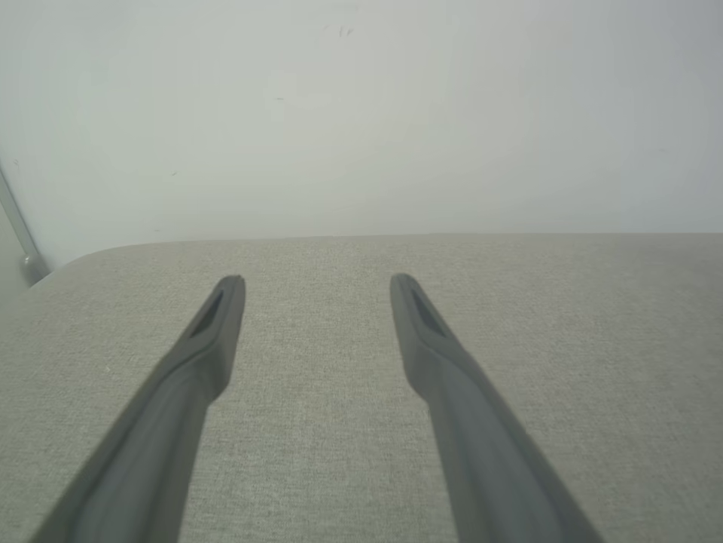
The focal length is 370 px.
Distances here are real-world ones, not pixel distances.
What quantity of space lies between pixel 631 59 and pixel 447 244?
0.445 m

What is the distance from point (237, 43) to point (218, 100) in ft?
0.310

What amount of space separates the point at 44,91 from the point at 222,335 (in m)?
0.782

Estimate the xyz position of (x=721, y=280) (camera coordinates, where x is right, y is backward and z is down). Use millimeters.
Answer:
(366, -386, 10)

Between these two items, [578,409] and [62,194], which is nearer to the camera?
[578,409]

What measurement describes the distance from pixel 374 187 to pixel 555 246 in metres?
0.325

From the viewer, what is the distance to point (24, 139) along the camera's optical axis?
0.608 meters

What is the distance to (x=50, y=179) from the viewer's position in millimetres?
652

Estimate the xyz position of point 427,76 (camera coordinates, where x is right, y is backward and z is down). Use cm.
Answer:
(10.5, -58.1, -31.0)

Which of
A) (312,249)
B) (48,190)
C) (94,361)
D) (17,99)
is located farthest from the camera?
(48,190)

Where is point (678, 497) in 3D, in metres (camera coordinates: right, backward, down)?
(0.173, -0.205, 0.123)

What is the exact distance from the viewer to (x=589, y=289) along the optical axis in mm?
369

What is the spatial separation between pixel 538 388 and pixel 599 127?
0.558 meters

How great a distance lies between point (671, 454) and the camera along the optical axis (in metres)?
0.225

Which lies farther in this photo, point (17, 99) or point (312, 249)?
point (17, 99)

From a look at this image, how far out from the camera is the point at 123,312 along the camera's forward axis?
0.340 metres

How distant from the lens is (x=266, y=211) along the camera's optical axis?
692 millimetres

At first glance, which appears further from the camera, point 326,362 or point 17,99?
point 17,99

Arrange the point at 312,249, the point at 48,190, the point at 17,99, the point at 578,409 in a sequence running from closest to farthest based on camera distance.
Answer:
the point at 578,409 → the point at 312,249 → the point at 17,99 → the point at 48,190

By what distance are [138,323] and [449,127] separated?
54.6 centimetres

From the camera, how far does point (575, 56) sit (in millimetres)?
571

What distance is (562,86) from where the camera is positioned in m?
0.594

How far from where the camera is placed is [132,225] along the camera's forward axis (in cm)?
70.6
